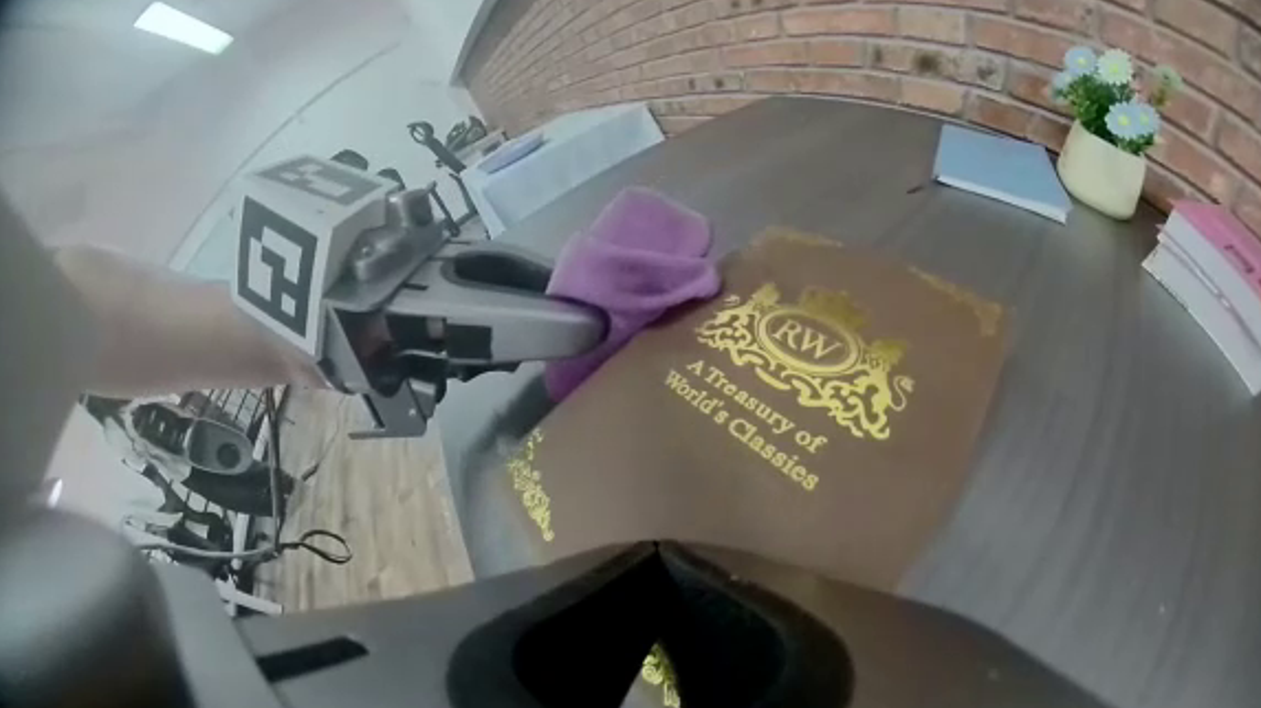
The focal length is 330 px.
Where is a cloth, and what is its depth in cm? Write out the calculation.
Location: (634, 269)
Edges: (579, 236), (643, 331)
Size in pixels = sqrt((643 - 579)^2 + (331 - 236)^2) = 115 px
True size: about 5.7 cm
Depth = focal length * true size / size in pixels = 330 * 5.7 / 115 = 16.4 cm
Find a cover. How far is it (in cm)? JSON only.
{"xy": [782, 405], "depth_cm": 12.5}
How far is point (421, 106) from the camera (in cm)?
229.6
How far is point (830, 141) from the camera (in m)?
0.36
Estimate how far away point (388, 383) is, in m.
0.14
